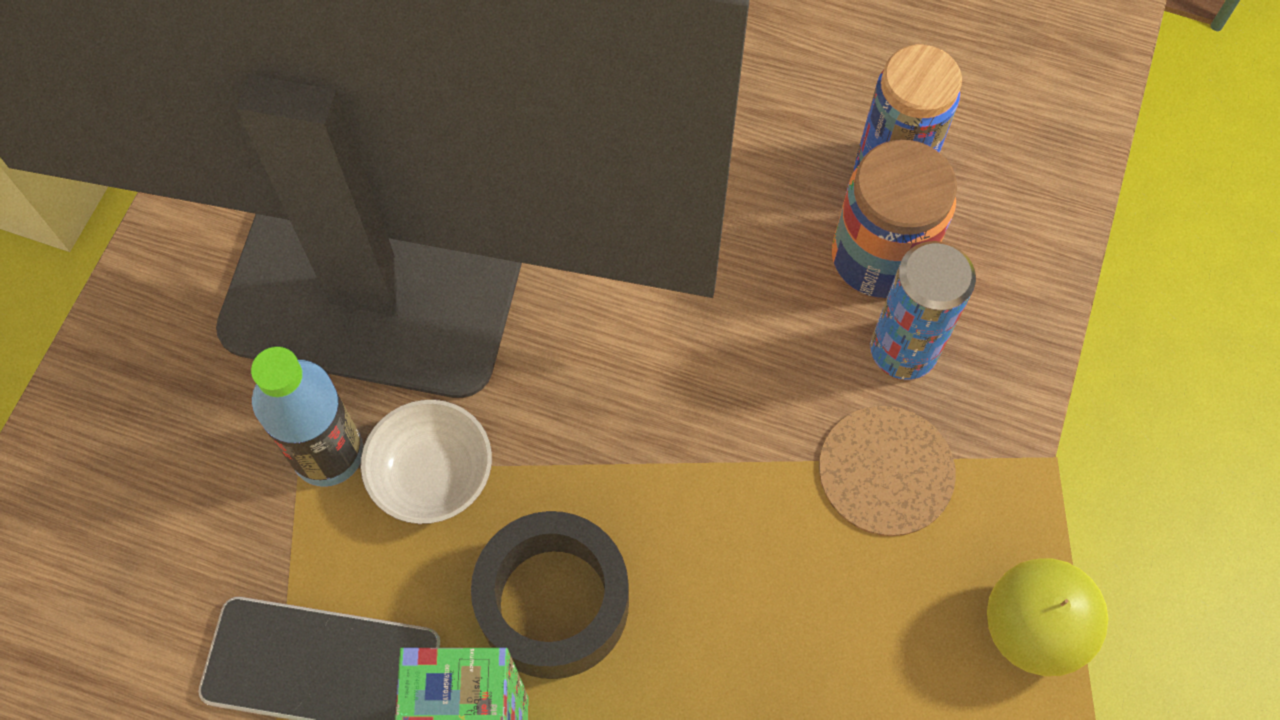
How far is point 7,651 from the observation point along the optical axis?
965mm

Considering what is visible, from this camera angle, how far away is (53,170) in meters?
1.006

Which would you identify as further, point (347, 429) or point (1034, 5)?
point (1034, 5)

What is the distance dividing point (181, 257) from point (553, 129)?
16.66 inches

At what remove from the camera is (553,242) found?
0.948m

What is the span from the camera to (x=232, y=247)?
3.586 ft

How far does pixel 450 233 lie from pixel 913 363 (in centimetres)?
35.5

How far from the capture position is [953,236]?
1.099 metres

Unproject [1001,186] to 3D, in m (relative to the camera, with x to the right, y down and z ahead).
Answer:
(0.297, -0.143, 1.117)

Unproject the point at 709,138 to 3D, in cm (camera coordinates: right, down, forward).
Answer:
(4.0, -12.9, 78.8)

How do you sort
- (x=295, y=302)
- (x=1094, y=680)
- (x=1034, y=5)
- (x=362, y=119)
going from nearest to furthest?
1. (x=362, y=119)
2. (x=295, y=302)
3. (x=1034, y=5)
4. (x=1094, y=680)

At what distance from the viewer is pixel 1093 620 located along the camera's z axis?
2.973 feet

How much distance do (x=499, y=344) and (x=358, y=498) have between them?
0.159 metres

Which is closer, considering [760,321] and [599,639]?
[599,639]

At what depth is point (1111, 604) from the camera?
173.7cm

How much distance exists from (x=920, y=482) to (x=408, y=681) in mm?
421

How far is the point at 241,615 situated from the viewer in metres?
0.966

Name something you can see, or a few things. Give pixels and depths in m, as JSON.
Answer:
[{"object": "bottle", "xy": [305, 417], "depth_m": 0.904}]
